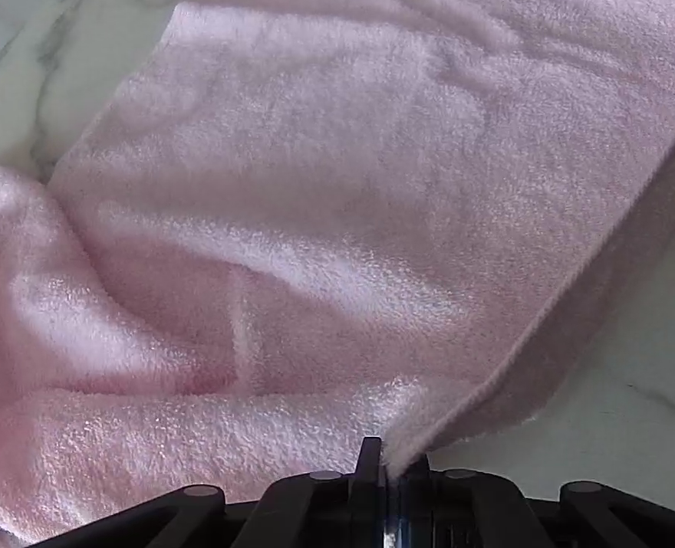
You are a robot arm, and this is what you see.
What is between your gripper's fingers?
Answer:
An edge of the pink towel
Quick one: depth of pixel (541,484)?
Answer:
Approximately 165 mm
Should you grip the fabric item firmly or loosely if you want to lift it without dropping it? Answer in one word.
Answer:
Firmly
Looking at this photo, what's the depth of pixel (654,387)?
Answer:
Approximately 168 mm
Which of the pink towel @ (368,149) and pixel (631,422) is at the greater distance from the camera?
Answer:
The pink towel @ (368,149)
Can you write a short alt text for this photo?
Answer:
A black gripper pinches the edge of a rumpled pink towel on a pale marbled surface.
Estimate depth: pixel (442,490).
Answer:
Approximately 103 mm
